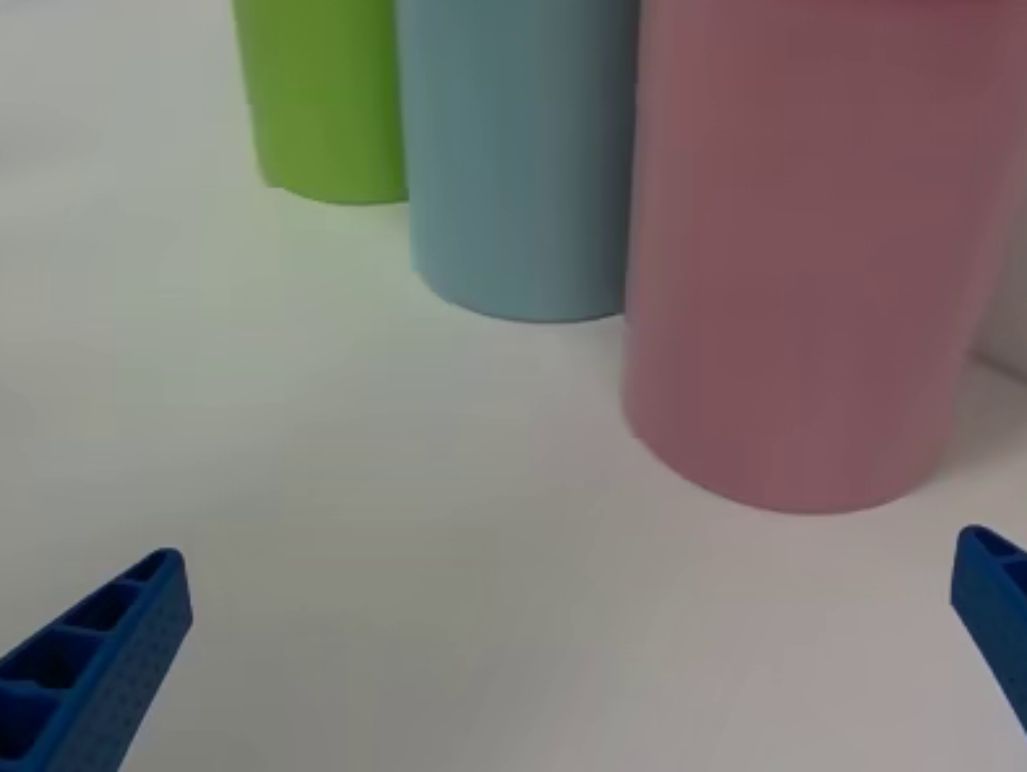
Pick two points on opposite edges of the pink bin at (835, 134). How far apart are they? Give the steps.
Actual span ≈ 14.0 cm
Opposite edges: (634, 184), (1017, 199)
Apparent span = √((1017 − 634)² + (199 − 184)²) = 383 px
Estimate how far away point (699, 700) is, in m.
0.346
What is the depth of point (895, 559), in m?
0.403
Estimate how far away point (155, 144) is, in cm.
68.6
